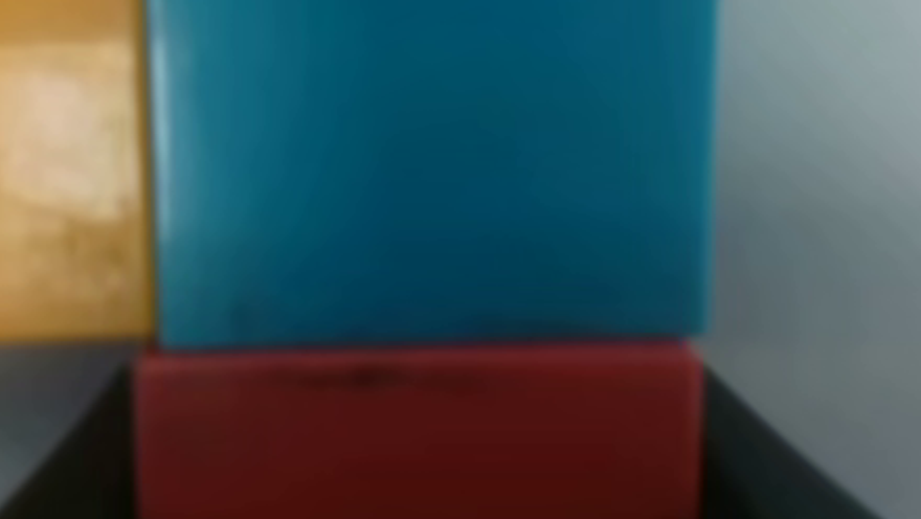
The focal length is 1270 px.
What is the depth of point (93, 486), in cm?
9.6
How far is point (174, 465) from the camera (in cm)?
9.2
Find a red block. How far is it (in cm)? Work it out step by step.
Position in the image: (507, 474)
Edge pixels: (139, 471), (698, 471)
Apparent size = 698 - 139 = 559 px
True size ≈ 4.1 cm
Distance = focal length · true size / apparent size = 1270 · 4.1 / 559 = 9.3 cm
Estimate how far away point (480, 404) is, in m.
0.092
